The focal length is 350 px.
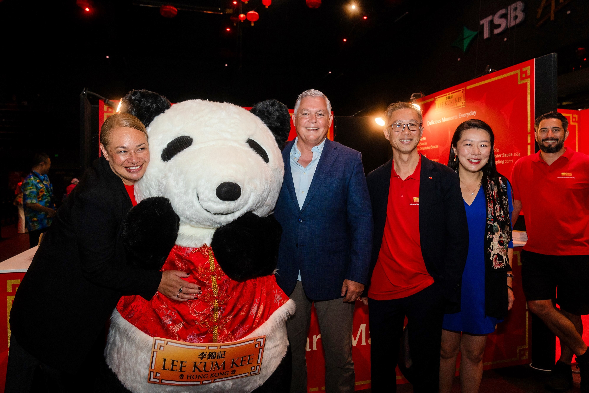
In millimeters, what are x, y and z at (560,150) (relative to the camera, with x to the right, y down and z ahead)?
(1987, -340, 2609)

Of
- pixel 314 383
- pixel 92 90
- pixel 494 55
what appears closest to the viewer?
pixel 314 383

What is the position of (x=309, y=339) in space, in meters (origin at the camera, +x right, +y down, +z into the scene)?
(0.10, 0.95, 2.32)

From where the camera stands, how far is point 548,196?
2.56m

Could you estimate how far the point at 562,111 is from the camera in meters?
5.79

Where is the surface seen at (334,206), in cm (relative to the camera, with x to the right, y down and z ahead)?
(20, 5, 173)

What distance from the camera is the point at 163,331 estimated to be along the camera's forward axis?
115 centimetres

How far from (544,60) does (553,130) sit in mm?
940

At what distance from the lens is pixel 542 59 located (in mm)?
3166

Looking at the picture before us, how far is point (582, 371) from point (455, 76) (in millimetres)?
5571

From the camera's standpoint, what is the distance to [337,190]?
1730 millimetres

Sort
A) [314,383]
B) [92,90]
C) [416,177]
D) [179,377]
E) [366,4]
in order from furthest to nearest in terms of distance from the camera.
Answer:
[92,90]
[366,4]
[314,383]
[416,177]
[179,377]

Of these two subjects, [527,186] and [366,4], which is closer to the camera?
[527,186]

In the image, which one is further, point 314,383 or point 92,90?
point 92,90

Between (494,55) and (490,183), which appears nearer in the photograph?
(490,183)

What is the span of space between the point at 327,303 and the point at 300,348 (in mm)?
283

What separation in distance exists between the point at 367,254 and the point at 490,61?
538 centimetres

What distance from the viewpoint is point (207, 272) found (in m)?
1.21

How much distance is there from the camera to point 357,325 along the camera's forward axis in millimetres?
2400

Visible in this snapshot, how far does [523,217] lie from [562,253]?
1043 mm

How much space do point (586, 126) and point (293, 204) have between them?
22.2ft

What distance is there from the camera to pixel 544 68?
10.3 feet

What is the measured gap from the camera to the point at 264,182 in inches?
48.5
